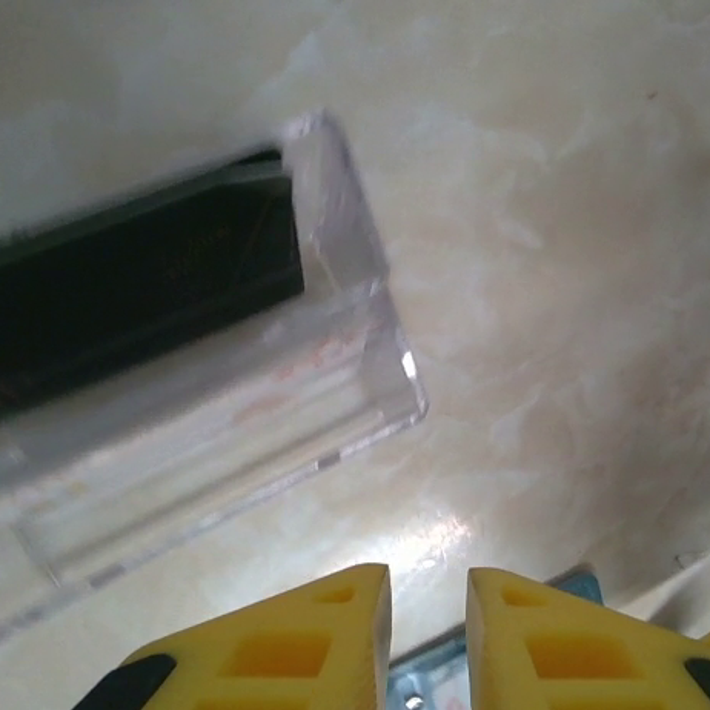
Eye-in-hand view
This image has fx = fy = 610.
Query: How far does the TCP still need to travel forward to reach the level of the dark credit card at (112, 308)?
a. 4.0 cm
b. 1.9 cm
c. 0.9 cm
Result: a
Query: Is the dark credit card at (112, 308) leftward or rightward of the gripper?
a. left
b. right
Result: a
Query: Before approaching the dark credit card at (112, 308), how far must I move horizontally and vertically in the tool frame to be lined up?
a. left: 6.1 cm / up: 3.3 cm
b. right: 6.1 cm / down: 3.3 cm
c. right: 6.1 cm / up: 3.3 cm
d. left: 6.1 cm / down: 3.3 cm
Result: a
